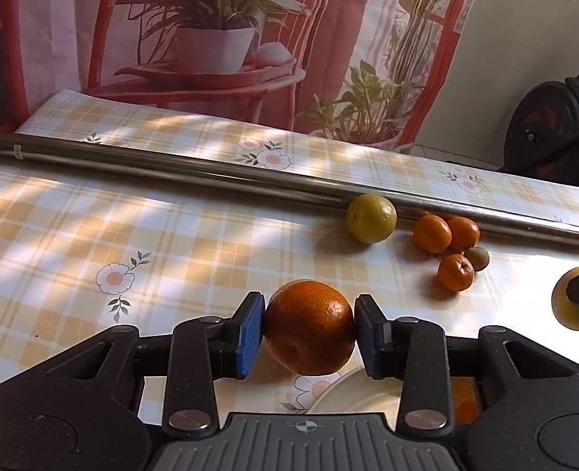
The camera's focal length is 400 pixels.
Input: hey which is further back, the spot at pixel (x=246, y=221) or the spot at pixel (x=523, y=97)
Output: the spot at pixel (x=523, y=97)
Input: hey which is further back, the spot at pixel (x=53, y=3) or the spot at pixel (x=422, y=101)
Output: the spot at pixel (x=422, y=101)
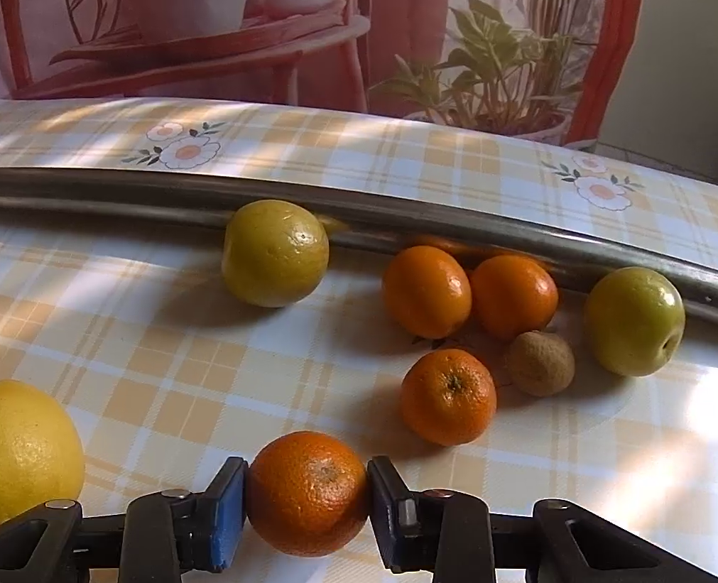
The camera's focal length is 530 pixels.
Input: hey which is further back, the spot at pixel (x=99, y=324) or the spot at pixel (x=514, y=500)
Output: the spot at pixel (x=99, y=324)
Input: hey which is further back, the spot at pixel (x=75, y=461) or the spot at pixel (x=317, y=263)
Output: the spot at pixel (x=317, y=263)
